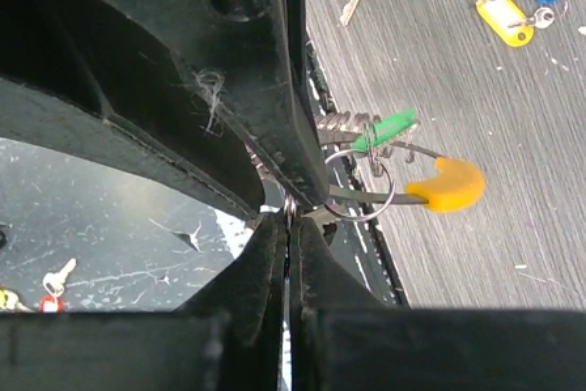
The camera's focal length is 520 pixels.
Question: If the right half of the photo were blacked out, could you still see the yellow tag @ column 500, row 12?
Answer: No

Question: With y pointing up, when moving the mouse from the yellow tag @ column 500, row 12 to the small metal key @ column 55, row 281, is the vertical offset negative or positive?
Answer: Negative

Question: To slide the yellow tag @ column 500, row 12 away from the small metal key @ column 55, row 281, which way do I push it, left or right, from the camera's view?
Answer: Right

